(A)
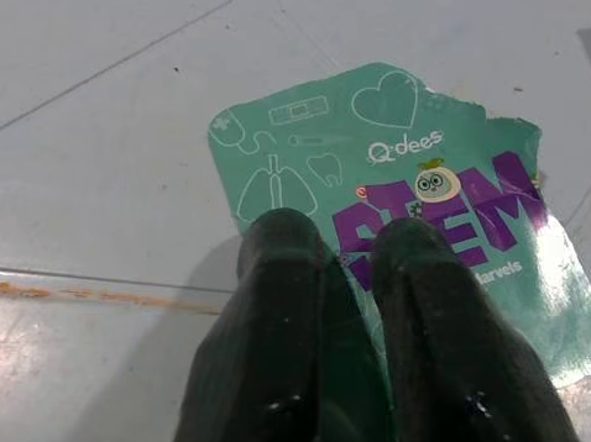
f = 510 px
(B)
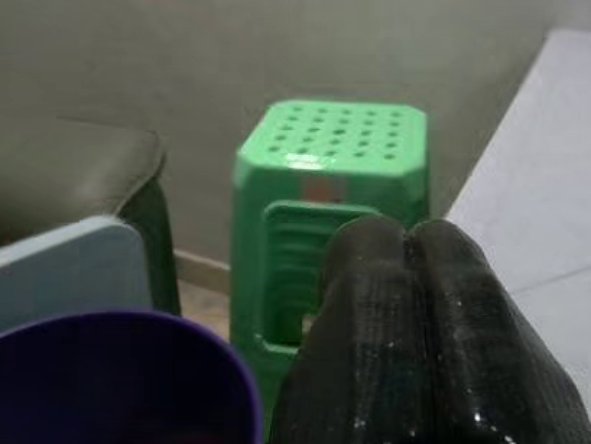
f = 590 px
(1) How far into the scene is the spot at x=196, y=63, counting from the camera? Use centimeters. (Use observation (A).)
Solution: Approx. 14.1 centimeters
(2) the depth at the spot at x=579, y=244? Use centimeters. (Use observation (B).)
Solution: Approx. 32.2 centimeters
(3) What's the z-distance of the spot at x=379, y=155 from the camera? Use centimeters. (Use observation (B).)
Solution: Approx. 79.8 centimeters
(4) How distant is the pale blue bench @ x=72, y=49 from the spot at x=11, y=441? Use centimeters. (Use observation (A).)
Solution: Approx. 10.0 centimeters
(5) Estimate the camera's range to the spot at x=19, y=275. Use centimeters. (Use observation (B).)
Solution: Approx. 53.5 centimeters
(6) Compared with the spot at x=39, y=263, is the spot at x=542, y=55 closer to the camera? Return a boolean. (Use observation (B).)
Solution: False
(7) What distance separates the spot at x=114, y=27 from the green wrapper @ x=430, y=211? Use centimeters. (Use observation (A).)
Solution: Approx. 10.5 centimeters
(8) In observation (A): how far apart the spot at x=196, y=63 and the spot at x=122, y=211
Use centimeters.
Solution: Approx. 5.0 centimeters
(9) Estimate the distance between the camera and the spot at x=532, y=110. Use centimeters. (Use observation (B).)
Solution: Approx. 52.5 centimeters
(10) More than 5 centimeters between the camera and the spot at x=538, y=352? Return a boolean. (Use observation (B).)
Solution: True
